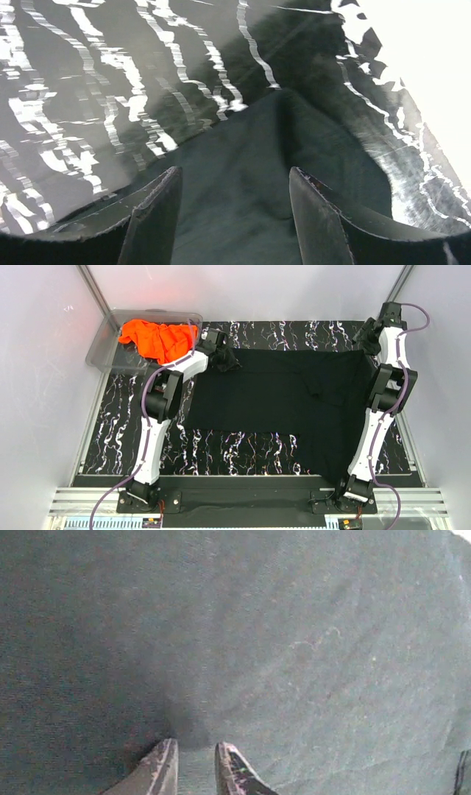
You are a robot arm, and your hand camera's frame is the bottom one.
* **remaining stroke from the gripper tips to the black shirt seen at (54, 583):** 0.01 m
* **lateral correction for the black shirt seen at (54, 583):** left
